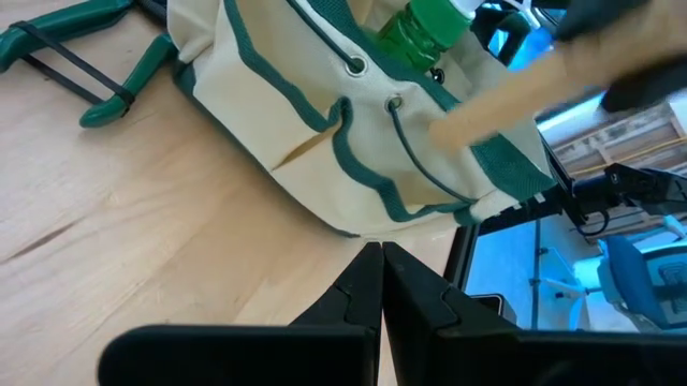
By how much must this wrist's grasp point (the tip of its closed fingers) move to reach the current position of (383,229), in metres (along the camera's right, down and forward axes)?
(0.011, 0.001, 0.094)

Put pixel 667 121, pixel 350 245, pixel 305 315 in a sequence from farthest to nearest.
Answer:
pixel 667 121 > pixel 350 245 > pixel 305 315

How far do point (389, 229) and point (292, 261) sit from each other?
69mm

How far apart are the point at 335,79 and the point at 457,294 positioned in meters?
0.106

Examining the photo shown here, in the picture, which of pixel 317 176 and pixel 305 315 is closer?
pixel 305 315

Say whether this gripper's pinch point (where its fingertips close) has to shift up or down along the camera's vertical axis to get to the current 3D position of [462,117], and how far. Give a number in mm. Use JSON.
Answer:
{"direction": "up", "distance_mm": 48}

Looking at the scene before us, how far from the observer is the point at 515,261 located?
7.675ft

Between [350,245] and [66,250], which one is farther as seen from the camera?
[350,245]

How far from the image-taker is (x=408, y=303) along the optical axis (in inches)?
2.85

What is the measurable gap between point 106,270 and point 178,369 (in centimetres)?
15.6

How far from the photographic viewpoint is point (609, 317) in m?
2.313

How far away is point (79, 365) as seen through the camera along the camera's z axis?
0.143 metres

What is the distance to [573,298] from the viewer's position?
252.2 cm

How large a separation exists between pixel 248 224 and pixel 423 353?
0.170m

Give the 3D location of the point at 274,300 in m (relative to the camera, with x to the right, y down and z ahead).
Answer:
(-0.044, 0.063, 0.209)

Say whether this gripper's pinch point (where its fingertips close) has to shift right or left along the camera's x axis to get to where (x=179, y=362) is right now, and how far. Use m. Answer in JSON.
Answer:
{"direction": "left", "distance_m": 0.028}

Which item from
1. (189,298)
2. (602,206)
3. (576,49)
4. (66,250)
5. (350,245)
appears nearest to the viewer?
(576,49)

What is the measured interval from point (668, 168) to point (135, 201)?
12.217ft

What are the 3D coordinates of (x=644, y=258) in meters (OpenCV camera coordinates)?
(1.973, 0.414, 2.276)

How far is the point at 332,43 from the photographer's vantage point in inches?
5.44

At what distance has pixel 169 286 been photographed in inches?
6.87

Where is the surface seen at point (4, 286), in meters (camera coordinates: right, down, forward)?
(-0.135, 0.036, 0.136)

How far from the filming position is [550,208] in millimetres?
648

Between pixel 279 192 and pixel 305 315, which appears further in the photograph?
pixel 279 192

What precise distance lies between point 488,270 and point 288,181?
210.6cm

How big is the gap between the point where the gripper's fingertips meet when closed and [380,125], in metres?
0.068

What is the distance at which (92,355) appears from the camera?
14.6cm
